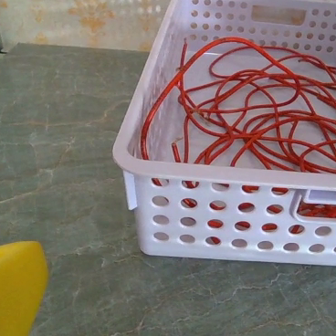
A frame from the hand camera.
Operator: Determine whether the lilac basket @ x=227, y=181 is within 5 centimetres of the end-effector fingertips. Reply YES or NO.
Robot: NO
